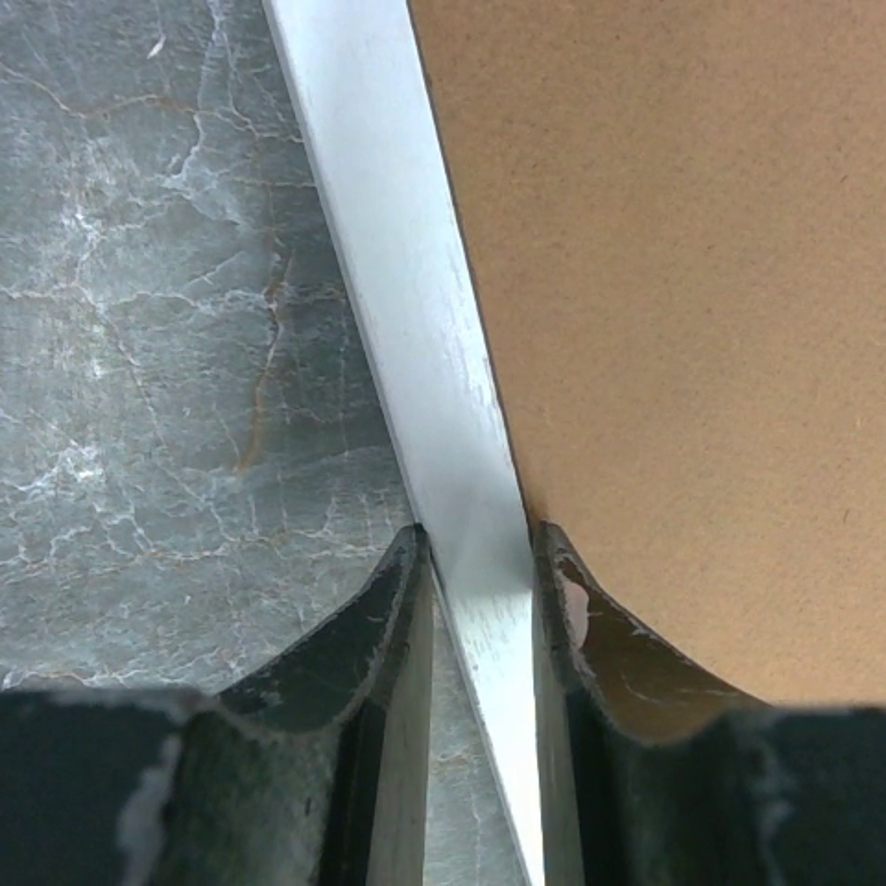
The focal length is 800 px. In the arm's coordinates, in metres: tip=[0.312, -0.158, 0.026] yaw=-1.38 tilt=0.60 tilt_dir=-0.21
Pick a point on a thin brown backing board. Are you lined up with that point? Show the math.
Thin brown backing board: at (864, 229)
Where the gripper would land if lowered vertically: (476, 532)
Gap right in the picture ≈ 0.074 m
Gap up in the picture ≈ 0.056 m
Picture right, in the arm's axes = (cos(yaw), sin(yaw)) = (cos(-1.38), sin(-1.38)) = (0.190, -0.982)
Picture up, in the arm's axes = (-sin(yaw), cos(yaw)) = (0.982, 0.190)
Move = gap right × picture right + gap up × picture up = 0.074 × (0.190, -0.982) + 0.056 × (0.982, 0.190) = (0.069, -0.062) m
Goal = tip + move = (0.312, -0.158) + (0.069, -0.062) = (0.381, -0.220) m
Distance to move = √(0.069² + (-0.062)²) = 0.093 m
Lined up (within 0.02 m)? 0.093 ≥ 0.02, so no
